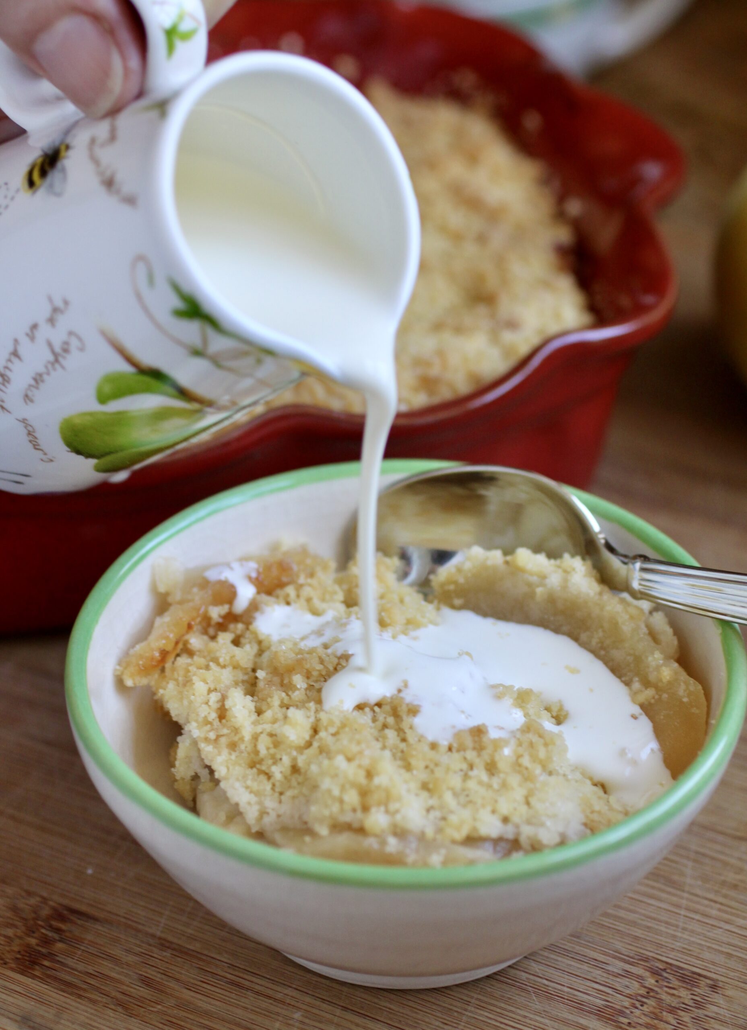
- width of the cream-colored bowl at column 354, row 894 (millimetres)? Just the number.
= 113
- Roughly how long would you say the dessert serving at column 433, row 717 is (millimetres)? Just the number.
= 122
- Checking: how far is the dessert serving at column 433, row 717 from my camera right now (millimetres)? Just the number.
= 322
